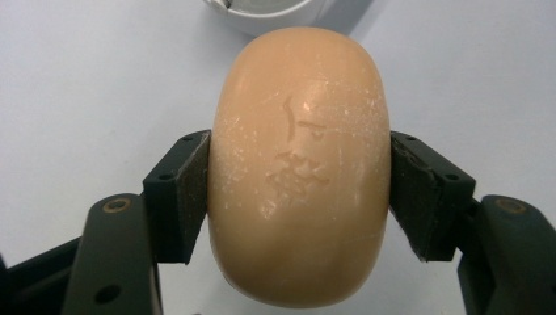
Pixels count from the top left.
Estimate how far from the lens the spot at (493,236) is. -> The spot at (493,236) sits 6.1 cm from the camera.
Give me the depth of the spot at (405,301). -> Relative to the camera, the spot at (405,301) sits at a depth of 16.7 cm.
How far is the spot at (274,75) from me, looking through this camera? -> The spot at (274,75) is at a depth of 8.7 cm.
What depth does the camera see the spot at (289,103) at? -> Looking through the camera, the spot at (289,103) is about 8.2 cm away.
